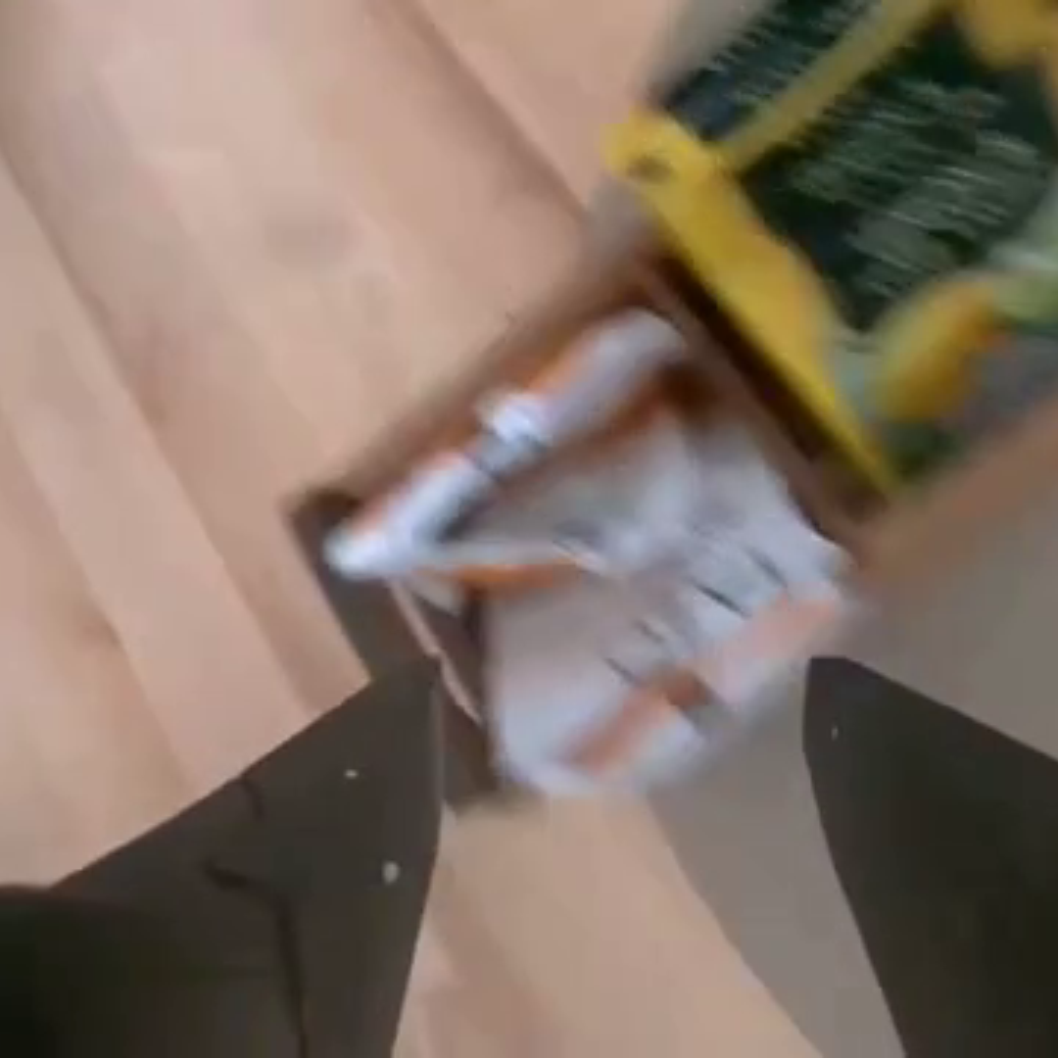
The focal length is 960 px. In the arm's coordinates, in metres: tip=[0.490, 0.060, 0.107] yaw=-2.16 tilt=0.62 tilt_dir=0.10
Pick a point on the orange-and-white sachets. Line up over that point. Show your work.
Orange-and-white sachets: pixel (612, 589)
Going straight down, the gripper lands at: (730, 682)
Offset right in the picture ≈ -0.020 m
Offset up in the picture ≈ 0.016 m
Picture right, in the arm's axes = (cos(yaw), sin(yaw)) = (cos(-2.16), sin(-2.16)) = (-0.556, -0.831)
Picture up, in the arm's axes = (-sin(yaw), cos(yaw)) = (0.831, -0.556)
Move = offset right · picture right + offset up · picture up = -0.020 · (-0.556, -0.831) + 0.016 · (0.831, -0.556) = (0.024, 0.008) m
Goal = tip + move = (0.490, 0.060) + (0.024, 0.008) = (0.514, 0.068) m
Length of the move = √(0.024² + 0.008²) = 0.025 m
Lined up before moving (within 0.02 m)? 0.025 ≥ 0.02, so no
